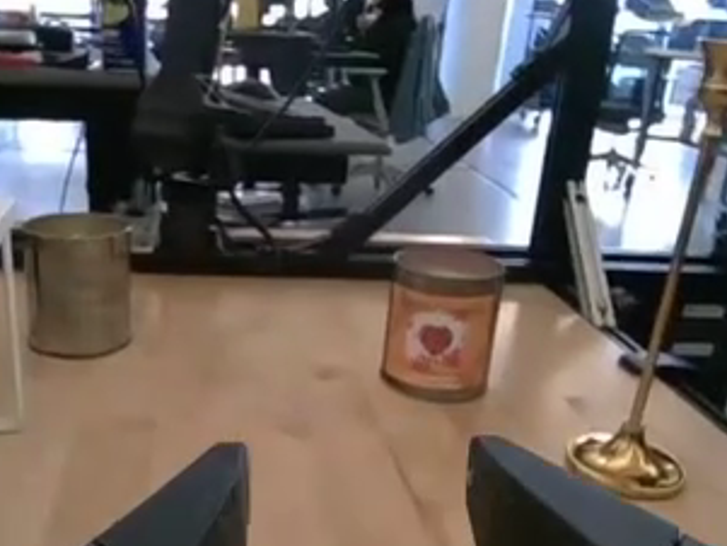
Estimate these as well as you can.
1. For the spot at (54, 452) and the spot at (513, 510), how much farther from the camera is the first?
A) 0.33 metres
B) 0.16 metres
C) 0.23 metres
A
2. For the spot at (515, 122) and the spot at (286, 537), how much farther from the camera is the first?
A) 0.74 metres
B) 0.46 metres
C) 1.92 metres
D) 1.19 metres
B
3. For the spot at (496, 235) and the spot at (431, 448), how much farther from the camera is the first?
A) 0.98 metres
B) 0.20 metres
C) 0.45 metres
C
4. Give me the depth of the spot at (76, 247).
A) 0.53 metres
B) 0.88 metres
A
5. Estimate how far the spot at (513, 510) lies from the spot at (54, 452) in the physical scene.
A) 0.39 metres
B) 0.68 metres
A
